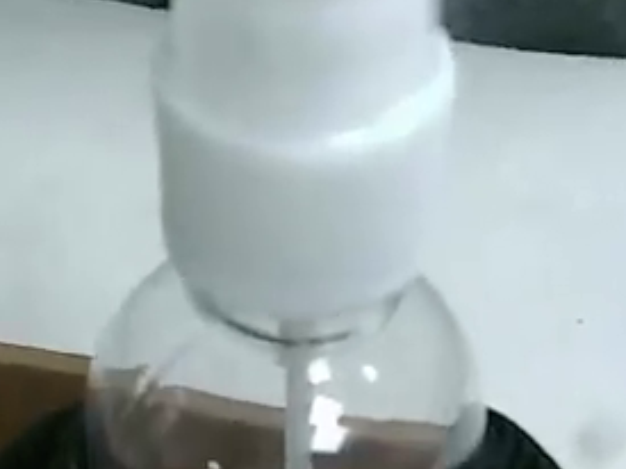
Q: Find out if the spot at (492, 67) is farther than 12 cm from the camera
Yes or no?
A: yes
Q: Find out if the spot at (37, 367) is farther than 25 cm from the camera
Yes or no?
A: no
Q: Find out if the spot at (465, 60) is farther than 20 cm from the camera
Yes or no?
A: yes
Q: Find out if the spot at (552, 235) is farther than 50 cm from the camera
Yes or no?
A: no
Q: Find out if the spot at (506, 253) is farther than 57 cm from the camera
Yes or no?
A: no
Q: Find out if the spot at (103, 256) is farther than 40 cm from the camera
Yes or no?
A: no
